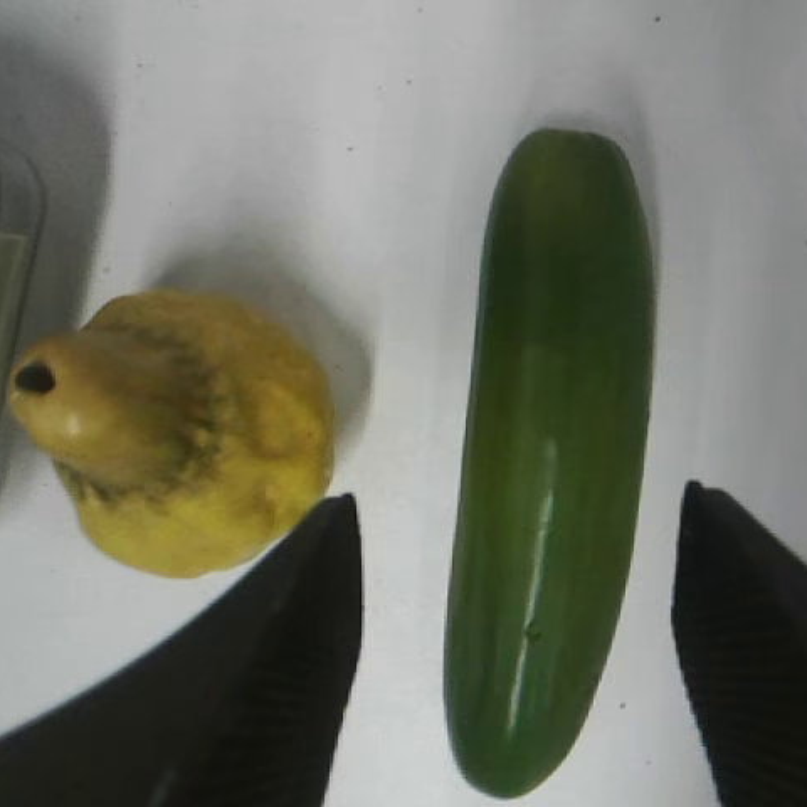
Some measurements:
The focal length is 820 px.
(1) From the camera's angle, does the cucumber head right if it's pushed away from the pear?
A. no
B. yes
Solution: B
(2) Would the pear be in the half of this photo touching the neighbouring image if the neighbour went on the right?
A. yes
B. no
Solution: B
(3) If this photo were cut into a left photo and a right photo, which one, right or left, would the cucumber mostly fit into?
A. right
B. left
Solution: A
